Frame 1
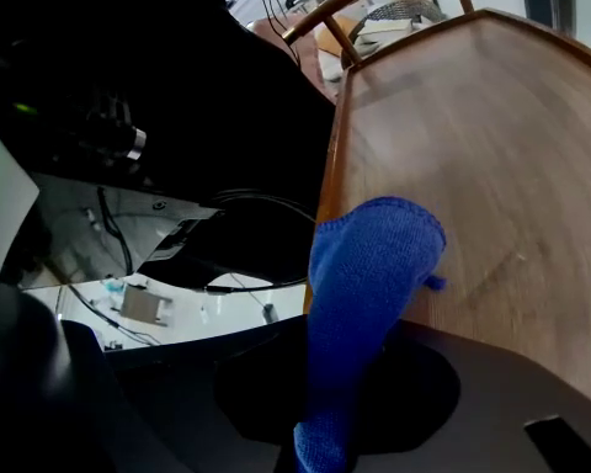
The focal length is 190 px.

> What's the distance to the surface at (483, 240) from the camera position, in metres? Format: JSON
{"answer_m": 0.073}
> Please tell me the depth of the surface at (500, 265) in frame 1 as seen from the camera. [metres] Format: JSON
{"answer_m": 0.062}
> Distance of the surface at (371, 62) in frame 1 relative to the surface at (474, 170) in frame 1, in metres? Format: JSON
{"answer_m": 0.312}
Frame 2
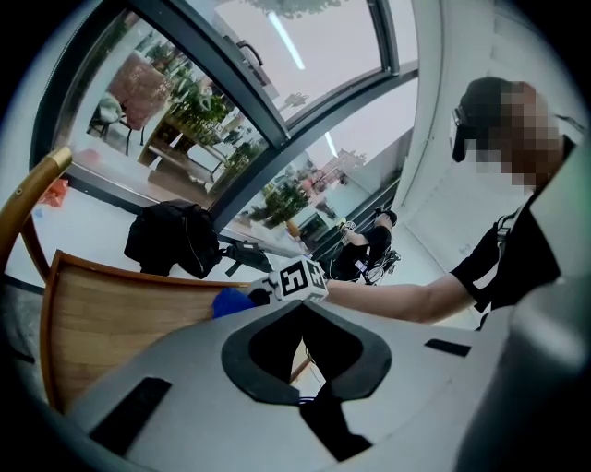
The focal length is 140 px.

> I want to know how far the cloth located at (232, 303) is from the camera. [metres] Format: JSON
{"answer_m": 0.230}
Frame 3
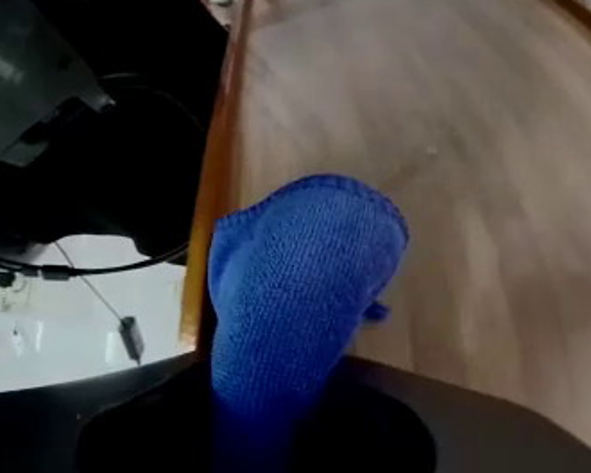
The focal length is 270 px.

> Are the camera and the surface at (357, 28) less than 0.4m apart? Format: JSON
{"answer": true}
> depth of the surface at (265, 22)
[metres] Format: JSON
{"answer_m": 0.252}
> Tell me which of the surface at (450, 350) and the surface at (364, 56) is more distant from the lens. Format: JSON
{"answer": "surface at (364, 56)"}
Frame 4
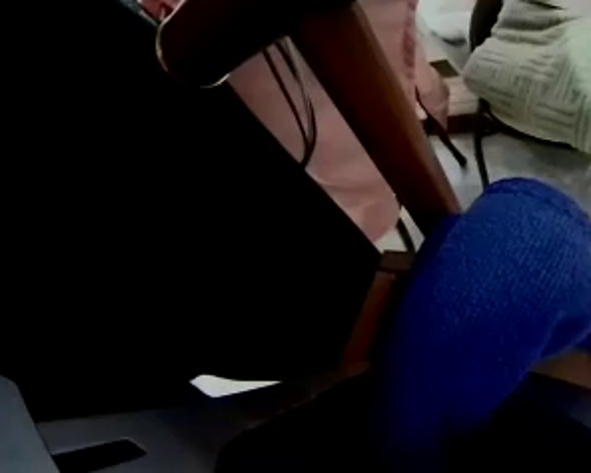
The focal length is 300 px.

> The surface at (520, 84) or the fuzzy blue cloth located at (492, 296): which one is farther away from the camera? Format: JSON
{"answer": "surface at (520, 84)"}
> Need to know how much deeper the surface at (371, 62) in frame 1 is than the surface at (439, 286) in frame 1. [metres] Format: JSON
{"answer_m": 0.148}
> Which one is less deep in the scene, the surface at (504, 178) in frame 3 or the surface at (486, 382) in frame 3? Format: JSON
{"answer": "surface at (486, 382) in frame 3"}
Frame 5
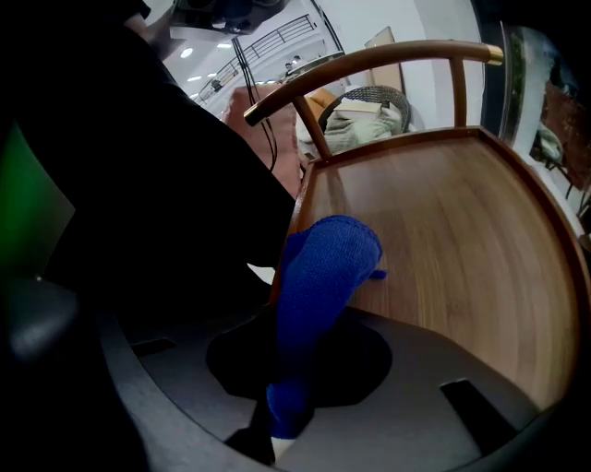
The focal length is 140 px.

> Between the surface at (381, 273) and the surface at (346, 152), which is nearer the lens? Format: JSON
{"answer": "surface at (381, 273)"}
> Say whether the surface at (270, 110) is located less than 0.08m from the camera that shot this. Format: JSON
{"answer": false}
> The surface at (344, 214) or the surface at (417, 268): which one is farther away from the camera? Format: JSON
{"answer": "surface at (344, 214)"}
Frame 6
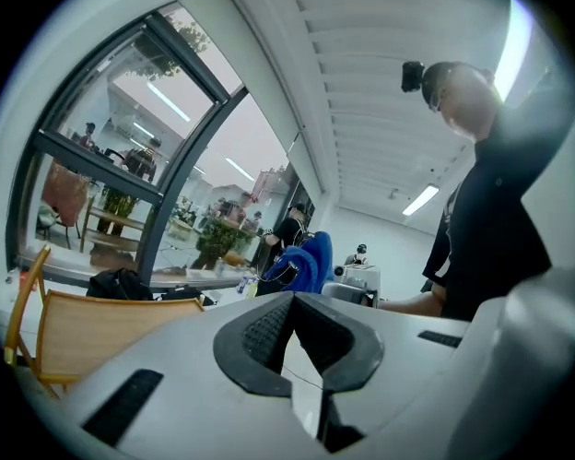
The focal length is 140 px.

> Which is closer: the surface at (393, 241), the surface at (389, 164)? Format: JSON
{"answer": "surface at (389, 164)"}
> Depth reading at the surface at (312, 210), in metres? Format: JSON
{"answer_m": 2.967}
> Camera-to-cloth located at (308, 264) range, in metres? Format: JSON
{"answer_m": 0.140}
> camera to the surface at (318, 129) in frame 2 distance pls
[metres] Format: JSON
{"answer_m": 0.538}
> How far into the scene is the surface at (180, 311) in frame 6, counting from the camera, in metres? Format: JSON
{"answer_m": 0.455}
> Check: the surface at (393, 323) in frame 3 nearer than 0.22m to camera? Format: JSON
{"answer": true}
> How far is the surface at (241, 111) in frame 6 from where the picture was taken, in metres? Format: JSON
{"answer_m": 0.913}
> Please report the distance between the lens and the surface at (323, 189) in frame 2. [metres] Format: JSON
{"answer_m": 1.219}
